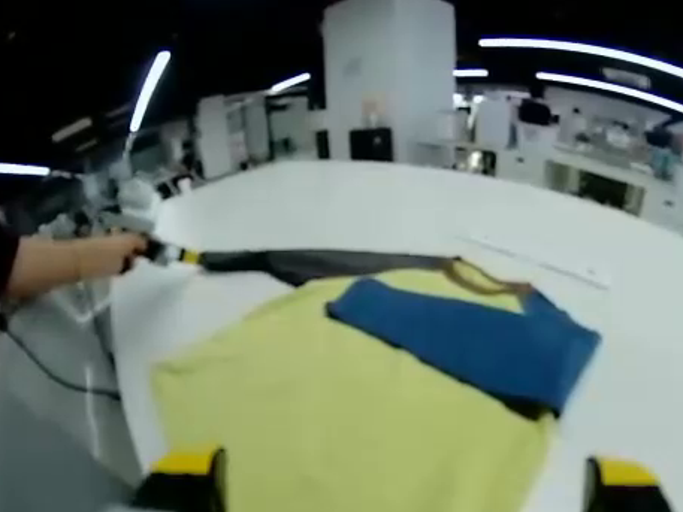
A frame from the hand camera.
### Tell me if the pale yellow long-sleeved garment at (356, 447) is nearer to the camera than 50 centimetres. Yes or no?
yes

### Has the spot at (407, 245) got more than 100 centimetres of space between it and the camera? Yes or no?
no

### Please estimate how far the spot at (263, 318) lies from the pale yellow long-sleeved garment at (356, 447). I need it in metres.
0.214 metres

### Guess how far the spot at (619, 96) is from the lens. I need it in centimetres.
331.0 centimetres

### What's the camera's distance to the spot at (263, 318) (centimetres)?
37.7 centimetres

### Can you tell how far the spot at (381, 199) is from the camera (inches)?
31.0 inches

